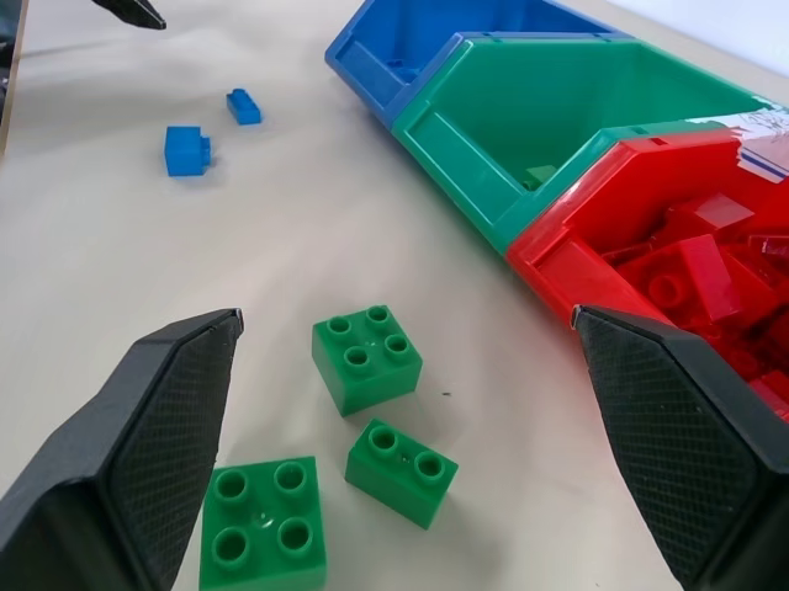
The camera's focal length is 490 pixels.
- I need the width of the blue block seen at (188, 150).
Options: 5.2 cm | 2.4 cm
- 2.4 cm
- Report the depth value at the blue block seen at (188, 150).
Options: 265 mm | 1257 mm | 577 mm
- 265 mm
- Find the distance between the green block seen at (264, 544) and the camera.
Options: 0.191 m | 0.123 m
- 0.123 m
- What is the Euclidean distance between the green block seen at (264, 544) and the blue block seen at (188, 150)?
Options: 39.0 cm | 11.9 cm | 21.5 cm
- 21.5 cm
